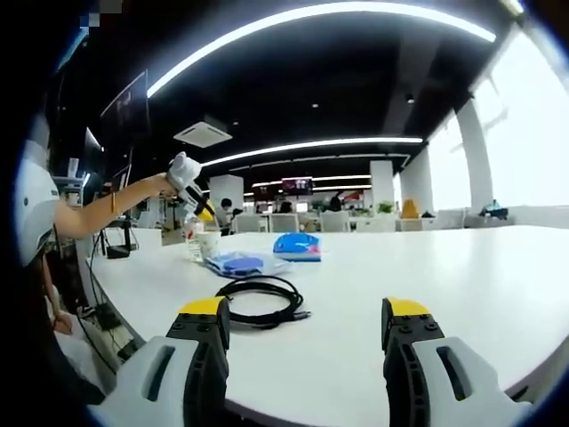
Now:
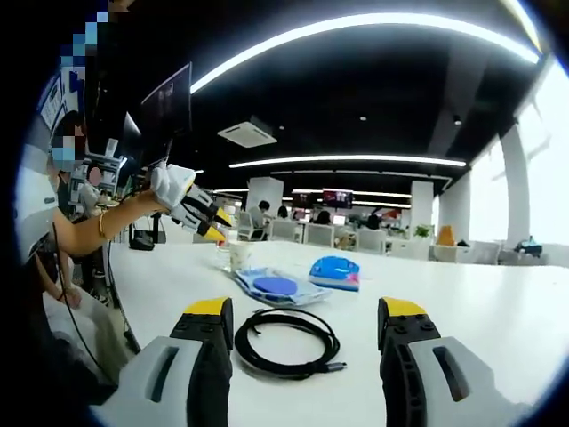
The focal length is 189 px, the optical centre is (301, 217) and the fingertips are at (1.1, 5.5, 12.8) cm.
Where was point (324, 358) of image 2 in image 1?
[289, 308]
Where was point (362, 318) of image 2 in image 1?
[325, 282]
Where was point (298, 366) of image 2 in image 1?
[267, 315]
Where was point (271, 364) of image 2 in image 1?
[244, 317]
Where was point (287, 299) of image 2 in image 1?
[254, 271]
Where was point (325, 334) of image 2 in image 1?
[290, 293]
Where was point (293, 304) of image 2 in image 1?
[260, 274]
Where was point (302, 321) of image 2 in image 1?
[268, 285]
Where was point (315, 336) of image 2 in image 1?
[281, 296]
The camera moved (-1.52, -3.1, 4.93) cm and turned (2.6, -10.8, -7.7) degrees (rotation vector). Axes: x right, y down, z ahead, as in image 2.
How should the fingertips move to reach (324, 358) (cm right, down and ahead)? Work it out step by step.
In image 1: (289, 308)
Lens distortion: too large to triangulate
Depth by eye ~ 16.1 cm
Right of the camera ~ 2.5 cm
Down from the camera ~ 15.4 cm
Offset = (right, down, depth) - fingertips = (2.5, 15.4, 16.1) - (1.1, 5.5, 12.8) = (1.4, 9.9, 3.3) cm
Between the fingers? no
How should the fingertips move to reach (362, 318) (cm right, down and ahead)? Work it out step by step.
In image 1: (325, 282)
Lens distortion: too large to triangulate
Depth by eye ~ 28.8 cm
Right of the camera ~ 10.8 cm
Down from the camera ~ 17.9 cm
Offset = (right, down, depth) - fingertips = (10.8, 17.9, 28.8) - (1.1, 5.5, 12.8) = (9.7, 12.4, 16.0) cm
Between the fingers? no
